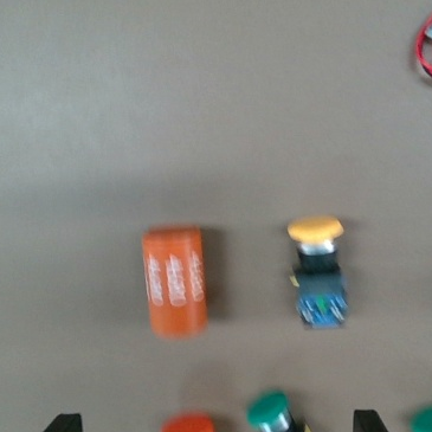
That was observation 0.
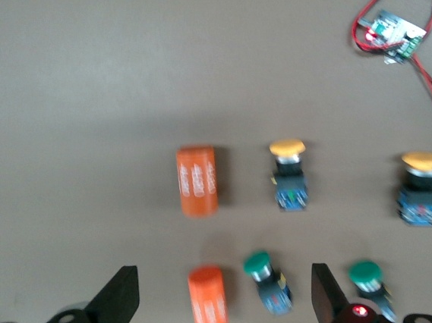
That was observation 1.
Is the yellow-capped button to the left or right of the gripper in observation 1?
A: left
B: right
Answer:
B
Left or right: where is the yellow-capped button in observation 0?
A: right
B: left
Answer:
A
